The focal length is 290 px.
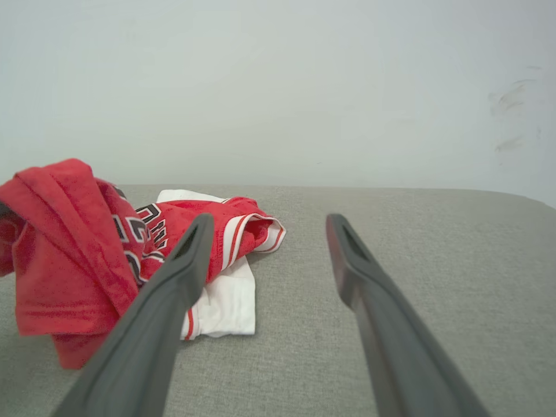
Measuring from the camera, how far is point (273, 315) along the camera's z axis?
9.29 inches

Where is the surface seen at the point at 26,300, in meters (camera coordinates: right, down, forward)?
(-0.160, 0.059, 0.168)

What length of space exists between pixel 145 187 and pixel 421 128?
0.547 meters

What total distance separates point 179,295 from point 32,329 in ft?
0.537

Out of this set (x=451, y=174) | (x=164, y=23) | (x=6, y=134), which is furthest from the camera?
(x=6, y=134)

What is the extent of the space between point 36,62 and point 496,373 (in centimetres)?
92.1

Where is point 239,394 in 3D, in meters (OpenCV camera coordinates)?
(-0.026, 0.124, 0.186)

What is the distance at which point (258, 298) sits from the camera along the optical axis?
0.824 feet

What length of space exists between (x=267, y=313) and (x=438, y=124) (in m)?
0.526

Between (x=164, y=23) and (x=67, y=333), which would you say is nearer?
(x=67, y=333)

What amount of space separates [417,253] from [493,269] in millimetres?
69

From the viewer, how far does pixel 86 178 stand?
0.197m

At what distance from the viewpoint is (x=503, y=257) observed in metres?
0.296

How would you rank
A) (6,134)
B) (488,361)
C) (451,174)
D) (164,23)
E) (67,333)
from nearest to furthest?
(67,333) → (488,361) → (164,23) → (451,174) → (6,134)

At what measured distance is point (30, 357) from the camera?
208 mm

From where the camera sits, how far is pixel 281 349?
0.691ft

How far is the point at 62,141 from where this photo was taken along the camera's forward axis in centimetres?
68.1

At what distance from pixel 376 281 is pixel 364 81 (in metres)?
0.553

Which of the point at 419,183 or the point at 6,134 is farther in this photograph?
the point at 6,134

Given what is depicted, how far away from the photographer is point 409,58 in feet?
1.696

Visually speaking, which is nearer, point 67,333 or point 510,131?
point 67,333

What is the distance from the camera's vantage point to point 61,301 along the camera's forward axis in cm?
17.4

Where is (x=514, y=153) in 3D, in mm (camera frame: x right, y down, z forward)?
(477, -112, 572)
